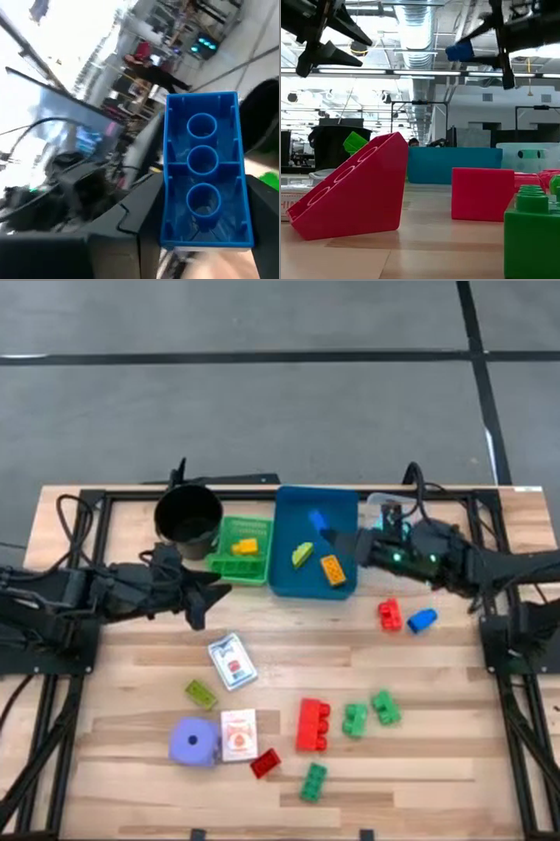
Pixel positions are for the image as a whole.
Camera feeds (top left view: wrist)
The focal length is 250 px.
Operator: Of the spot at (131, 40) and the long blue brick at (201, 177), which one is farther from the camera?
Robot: My answer is the spot at (131, 40).
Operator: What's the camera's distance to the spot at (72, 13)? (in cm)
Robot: It's 387.5cm away.
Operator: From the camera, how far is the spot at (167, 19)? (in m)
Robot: Close to 4.534m.
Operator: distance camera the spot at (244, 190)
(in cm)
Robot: 8.8cm from the camera.
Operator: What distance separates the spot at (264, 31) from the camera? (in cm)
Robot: Somewhere near 305.9cm.
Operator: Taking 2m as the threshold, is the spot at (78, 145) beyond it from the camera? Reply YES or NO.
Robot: NO
